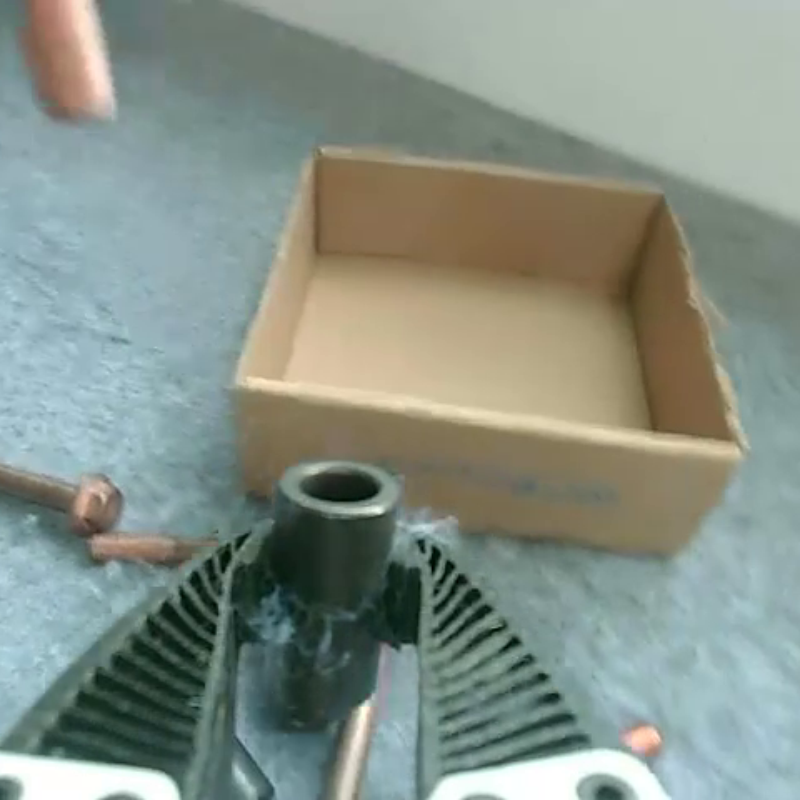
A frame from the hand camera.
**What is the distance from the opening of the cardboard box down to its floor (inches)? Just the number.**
2

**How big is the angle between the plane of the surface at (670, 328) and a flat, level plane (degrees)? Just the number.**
87

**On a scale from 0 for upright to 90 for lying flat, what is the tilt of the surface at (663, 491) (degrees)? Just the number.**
0

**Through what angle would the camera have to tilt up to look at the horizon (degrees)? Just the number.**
46

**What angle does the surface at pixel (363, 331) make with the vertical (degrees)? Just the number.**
87

